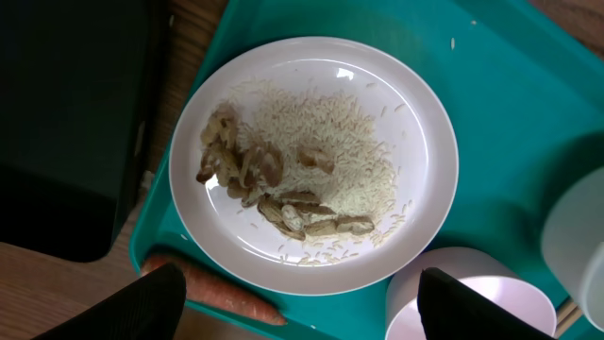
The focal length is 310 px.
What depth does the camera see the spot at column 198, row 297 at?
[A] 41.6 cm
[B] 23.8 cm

[B]

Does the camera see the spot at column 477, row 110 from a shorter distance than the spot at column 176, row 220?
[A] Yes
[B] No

[A]

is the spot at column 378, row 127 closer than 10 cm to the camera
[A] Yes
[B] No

[B]

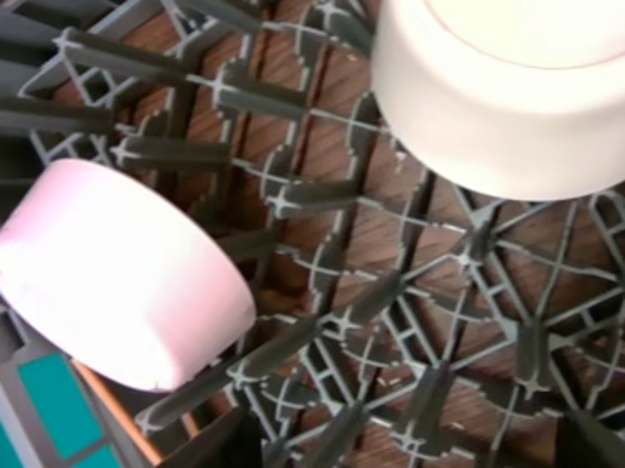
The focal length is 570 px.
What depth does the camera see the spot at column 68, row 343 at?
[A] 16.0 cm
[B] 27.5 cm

[B]

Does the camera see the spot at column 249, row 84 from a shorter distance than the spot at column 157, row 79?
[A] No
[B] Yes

[B]

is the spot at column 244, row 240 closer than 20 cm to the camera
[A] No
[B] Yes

[A]

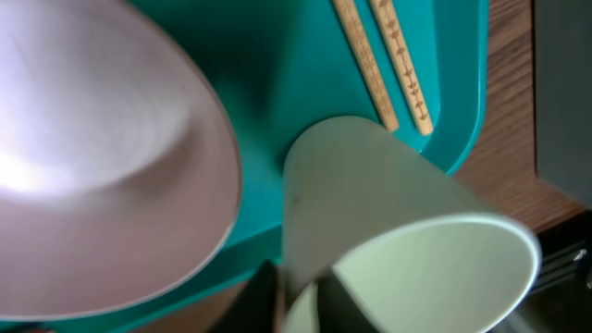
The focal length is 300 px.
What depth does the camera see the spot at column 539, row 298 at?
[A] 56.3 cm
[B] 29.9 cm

[B]

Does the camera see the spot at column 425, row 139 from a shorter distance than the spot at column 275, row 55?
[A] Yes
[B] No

[B]

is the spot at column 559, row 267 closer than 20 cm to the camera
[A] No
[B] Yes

[A]

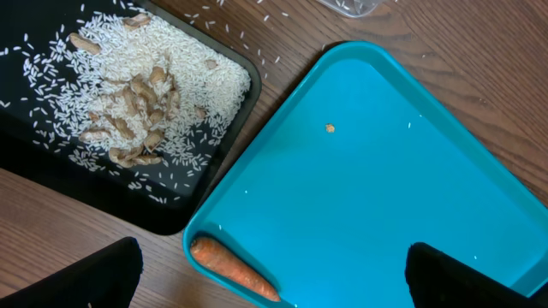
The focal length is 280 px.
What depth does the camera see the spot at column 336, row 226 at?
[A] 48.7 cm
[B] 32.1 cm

[B]

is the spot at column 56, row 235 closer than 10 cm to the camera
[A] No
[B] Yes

[A]

